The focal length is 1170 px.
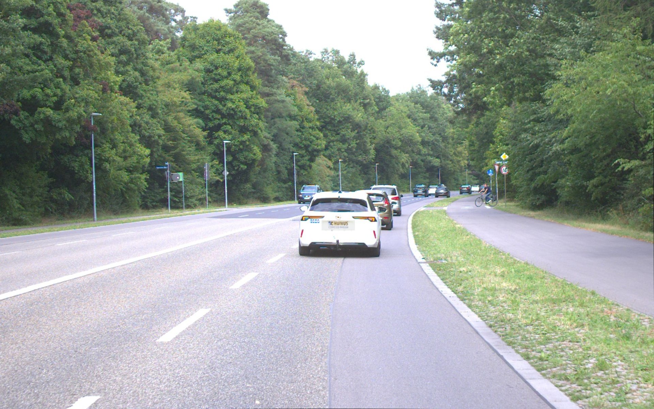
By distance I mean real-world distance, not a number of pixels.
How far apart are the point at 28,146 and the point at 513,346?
138ft

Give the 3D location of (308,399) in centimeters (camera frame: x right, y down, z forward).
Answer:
(-11, 141, 829)

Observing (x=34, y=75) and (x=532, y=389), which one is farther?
(x=34, y=75)

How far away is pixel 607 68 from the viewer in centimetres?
4054

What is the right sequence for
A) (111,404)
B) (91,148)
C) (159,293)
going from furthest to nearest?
1. (91,148)
2. (159,293)
3. (111,404)

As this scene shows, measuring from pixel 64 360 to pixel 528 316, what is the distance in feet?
19.2

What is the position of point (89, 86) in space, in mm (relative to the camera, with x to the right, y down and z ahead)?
(-10517, -5050, 52218)

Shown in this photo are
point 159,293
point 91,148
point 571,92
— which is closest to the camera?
point 159,293

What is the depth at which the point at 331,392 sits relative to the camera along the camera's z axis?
339 inches

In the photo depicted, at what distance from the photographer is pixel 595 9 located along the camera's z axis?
5115 centimetres

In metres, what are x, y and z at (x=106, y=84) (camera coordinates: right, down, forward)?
(-11.08, -5.85, 59.32)

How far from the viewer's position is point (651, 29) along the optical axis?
47.6m

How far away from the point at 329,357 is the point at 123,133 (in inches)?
2110

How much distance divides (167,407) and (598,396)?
311 cm

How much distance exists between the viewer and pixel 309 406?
26.6 ft

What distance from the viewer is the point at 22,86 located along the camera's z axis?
41.3 metres

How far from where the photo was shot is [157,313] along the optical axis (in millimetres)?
13870

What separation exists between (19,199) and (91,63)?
6831 mm

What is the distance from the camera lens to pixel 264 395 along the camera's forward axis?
8404 millimetres

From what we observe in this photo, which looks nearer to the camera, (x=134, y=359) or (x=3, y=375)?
(x=3, y=375)

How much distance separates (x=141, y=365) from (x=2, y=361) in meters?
1.30

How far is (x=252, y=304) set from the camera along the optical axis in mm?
14954

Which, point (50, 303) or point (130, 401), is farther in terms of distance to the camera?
point (50, 303)
